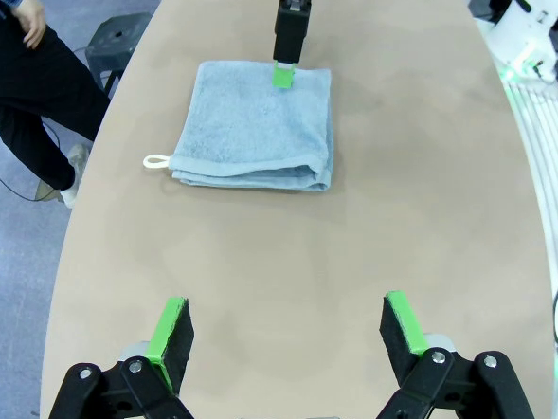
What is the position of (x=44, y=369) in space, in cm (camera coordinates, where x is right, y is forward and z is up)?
(-26.2, 28.9, -17.7)

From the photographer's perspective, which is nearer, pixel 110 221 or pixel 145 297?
pixel 145 297

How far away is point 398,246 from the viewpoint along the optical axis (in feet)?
1.148

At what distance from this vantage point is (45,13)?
190.2cm

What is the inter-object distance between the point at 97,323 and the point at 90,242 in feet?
0.303

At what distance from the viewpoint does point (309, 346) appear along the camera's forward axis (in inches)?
12.22

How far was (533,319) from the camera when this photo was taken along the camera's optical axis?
0.314 metres

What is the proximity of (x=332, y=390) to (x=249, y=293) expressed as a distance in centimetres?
12.4

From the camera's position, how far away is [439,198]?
37.4 cm

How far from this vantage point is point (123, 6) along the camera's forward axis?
6.138ft

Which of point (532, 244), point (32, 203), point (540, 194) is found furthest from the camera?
point (32, 203)

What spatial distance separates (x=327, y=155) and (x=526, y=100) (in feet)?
2.049

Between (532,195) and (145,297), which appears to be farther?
(532,195)

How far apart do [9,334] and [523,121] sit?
1918 mm

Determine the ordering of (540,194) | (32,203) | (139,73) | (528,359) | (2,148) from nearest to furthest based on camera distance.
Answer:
(528,359)
(139,73)
(540,194)
(32,203)
(2,148)

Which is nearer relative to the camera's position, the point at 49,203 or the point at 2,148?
the point at 49,203

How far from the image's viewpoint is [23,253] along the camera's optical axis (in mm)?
1229

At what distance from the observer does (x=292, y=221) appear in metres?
0.360

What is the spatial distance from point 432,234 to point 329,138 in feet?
0.524

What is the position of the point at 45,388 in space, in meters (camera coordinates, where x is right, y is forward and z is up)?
(-0.260, 0.280, -0.197)

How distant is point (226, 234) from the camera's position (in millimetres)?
353

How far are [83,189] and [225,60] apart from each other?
26.1cm

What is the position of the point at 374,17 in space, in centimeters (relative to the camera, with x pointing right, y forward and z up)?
(16.0, 50.4, 32.5)
